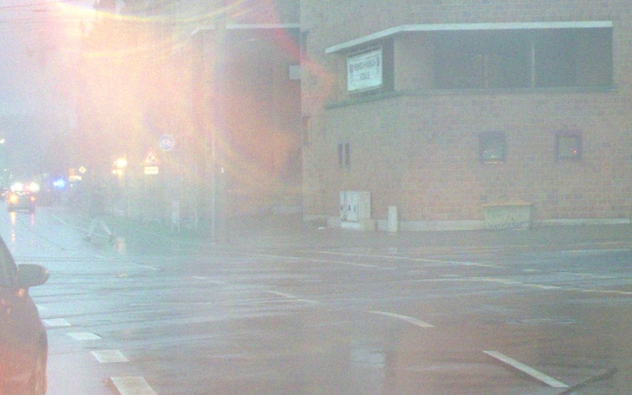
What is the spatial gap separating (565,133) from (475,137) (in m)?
2.85

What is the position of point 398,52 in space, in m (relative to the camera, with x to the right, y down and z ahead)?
(2.77, -4.85, 70.58)

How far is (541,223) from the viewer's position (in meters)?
64.9

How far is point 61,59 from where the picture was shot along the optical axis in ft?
31.9

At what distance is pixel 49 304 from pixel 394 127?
61242 mm

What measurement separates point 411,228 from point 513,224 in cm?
367

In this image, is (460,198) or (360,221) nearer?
(460,198)

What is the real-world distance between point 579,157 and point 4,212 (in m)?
57.5

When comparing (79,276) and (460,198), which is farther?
(460,198)

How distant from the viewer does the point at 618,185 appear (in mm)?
66075

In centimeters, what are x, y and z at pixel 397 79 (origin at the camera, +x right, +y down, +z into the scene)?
(276, -397, 7056)

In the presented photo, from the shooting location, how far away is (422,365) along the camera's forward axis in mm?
68299

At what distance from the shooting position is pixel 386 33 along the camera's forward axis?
234 feet

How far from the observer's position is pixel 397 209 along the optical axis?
69942mm

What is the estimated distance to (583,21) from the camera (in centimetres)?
6616

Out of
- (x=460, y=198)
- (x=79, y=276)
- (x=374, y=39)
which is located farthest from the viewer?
(x=374, y=39)

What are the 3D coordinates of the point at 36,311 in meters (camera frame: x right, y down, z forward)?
(-1.27, 0.52, 9.61)

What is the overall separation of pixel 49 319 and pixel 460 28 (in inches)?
2275

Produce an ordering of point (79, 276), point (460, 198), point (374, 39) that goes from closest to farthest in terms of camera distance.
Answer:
point (79, 276), point (460, 198), point (374, 39)

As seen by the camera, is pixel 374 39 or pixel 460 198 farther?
pixel 374 39

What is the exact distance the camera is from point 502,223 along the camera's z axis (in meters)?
66.6

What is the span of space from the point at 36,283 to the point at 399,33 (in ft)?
197

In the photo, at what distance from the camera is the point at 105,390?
9.49 metres
